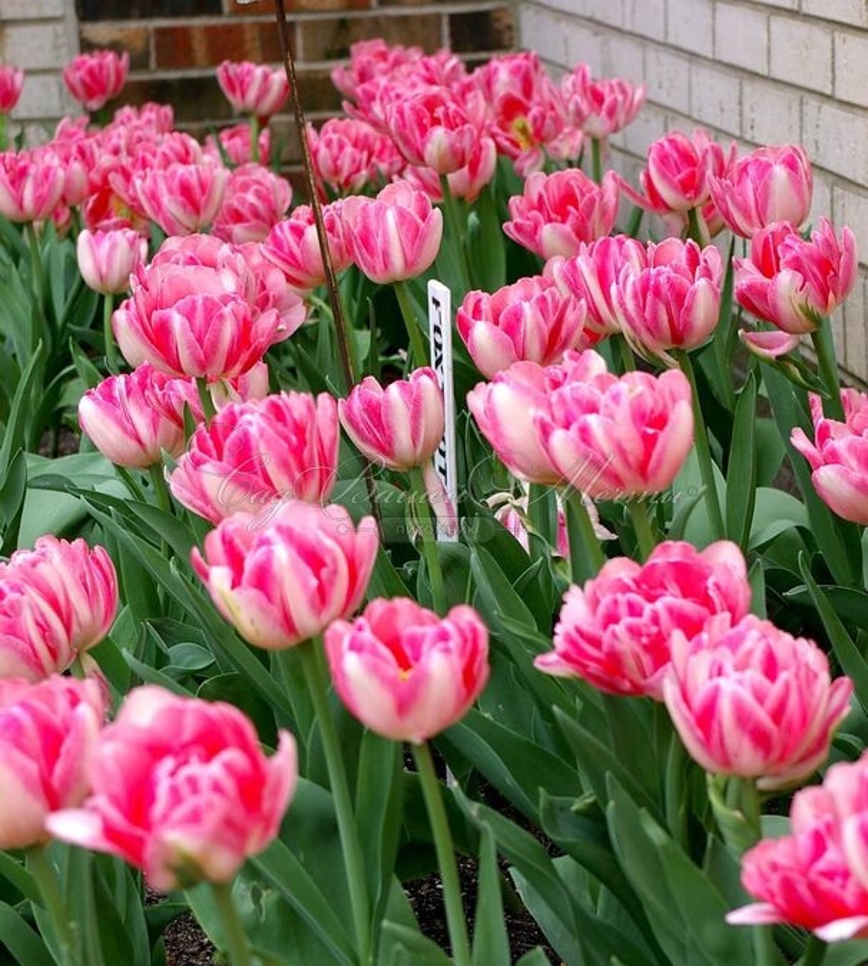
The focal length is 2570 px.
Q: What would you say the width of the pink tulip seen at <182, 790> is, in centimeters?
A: 8.6 cm
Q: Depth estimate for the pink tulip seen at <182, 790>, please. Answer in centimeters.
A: 87.1 cm
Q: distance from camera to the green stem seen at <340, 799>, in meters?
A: 1.083 m
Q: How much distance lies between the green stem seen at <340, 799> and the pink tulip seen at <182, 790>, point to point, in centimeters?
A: 21.9 cm
